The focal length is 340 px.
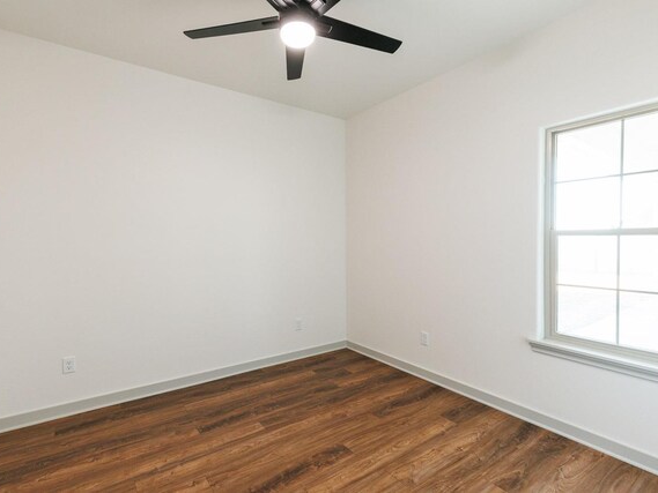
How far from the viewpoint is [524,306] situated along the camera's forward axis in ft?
8.26

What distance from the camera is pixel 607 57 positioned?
6.86ft

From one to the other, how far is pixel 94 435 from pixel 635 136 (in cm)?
389

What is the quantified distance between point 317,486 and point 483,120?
9.02 feet

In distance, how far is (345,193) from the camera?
161 inches

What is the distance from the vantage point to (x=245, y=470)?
76.3 inches

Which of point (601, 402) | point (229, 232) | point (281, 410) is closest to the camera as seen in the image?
point (601, 402)

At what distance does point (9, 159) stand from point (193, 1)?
1640mm

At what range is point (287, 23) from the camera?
1.62 metres

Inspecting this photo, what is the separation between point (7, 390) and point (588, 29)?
444 cm

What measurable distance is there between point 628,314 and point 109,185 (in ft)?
12.1

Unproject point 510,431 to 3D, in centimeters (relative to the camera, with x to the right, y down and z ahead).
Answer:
(122, 125, 236)

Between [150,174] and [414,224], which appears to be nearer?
[150,174]

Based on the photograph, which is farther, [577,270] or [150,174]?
[150,174]

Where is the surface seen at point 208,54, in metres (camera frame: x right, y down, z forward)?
(-0.92, -1.47, 2.58)

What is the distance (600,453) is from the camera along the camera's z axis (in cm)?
213

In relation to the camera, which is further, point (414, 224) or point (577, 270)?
point (414, 224)

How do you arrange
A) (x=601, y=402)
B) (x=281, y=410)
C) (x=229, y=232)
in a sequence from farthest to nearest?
(x=229, y=232) > (x=281, y=410) > (x=601, y=402)

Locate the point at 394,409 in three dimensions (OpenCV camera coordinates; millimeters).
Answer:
(497, 1246, 2640)

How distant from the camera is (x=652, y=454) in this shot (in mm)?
1976

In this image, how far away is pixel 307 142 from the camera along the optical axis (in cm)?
374

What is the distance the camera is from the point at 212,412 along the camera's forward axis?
256 centimetres

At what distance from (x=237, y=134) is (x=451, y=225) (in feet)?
7.03
